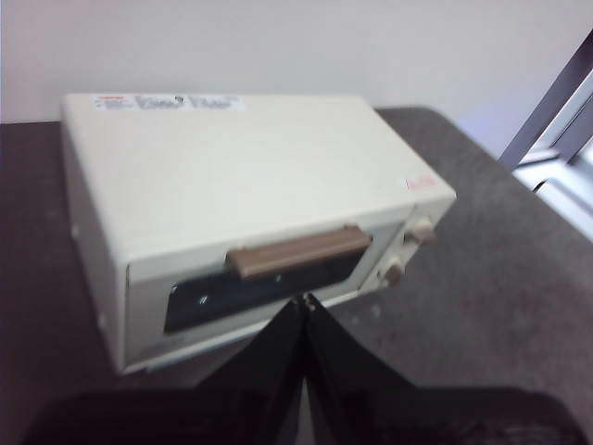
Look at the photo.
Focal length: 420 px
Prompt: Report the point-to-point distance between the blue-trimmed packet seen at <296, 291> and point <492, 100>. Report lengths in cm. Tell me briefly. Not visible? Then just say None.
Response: None

Prompt: Locate the beige bar handle with one point. Not visible? Then just say None.
Response: <299, 251>

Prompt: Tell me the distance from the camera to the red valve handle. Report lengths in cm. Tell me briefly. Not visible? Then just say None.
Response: None

Prompt: How far apart, point to point, are point <516, 235> and point <211, 387> in cm? Tell me briefly.
Response: About 88.2 cm.

Prompt: Tell me how far into the scene point <421, 19> sits, measured from the camera. Report lengths in cm. Tell me briefly.
Response: Looks like 94.7 cm.

